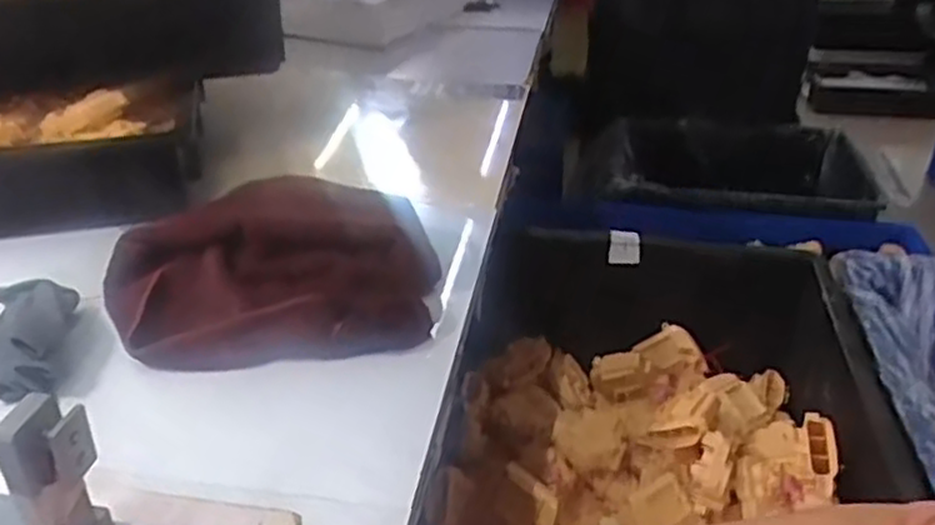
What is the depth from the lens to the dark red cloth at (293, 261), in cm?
67.4
